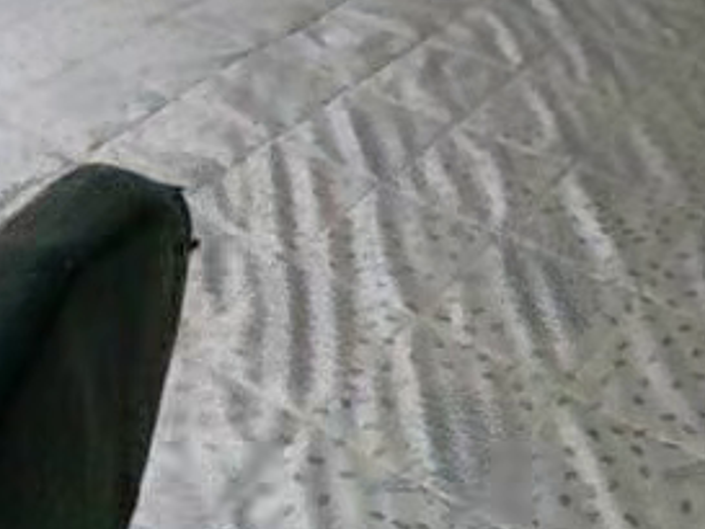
The camera's distance to the spot at (x=440, y=39) comes out to 35 in.
The distance from the camera to the spot at (x=670, y=429) is 23 in.
The estimated depth of the spot at (x=525, y=238) from the camera is 28 in.
From the viewpoint of this photo, the spot at (x=174, y=27) is 36 in away.
The spot at (x=254, y=292) appears at a camera distance of 26 in.
The spot at (x=525, y=238) and the spot at (x=210, y=249) sit about 8 in from each other.
